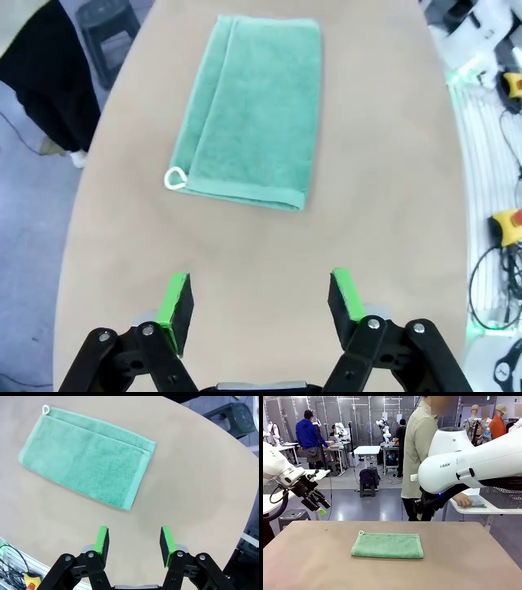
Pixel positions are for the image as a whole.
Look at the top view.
How about the towel @ (248,110), does it exceed 20 inches across?
Answer:
no
